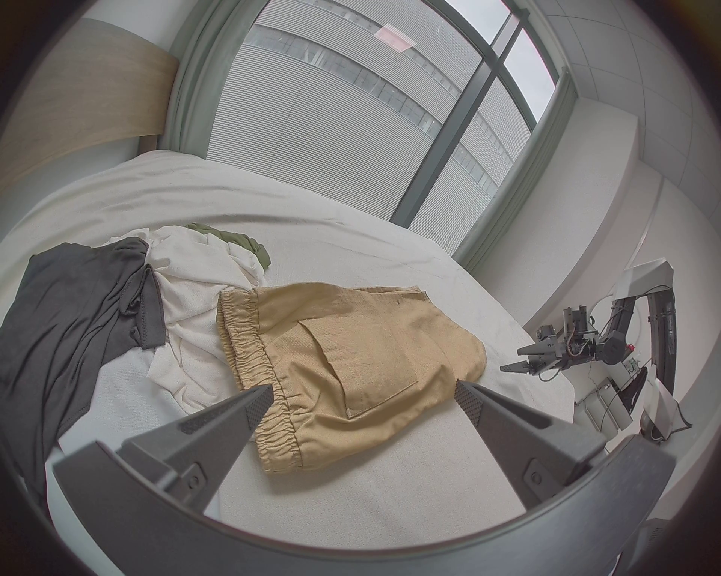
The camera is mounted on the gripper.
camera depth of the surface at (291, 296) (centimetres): 19.7
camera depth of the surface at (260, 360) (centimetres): 14.1
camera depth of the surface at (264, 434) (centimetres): 10.8
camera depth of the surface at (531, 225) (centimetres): 147.0
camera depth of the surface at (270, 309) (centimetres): 17.1
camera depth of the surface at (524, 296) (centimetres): 151.1
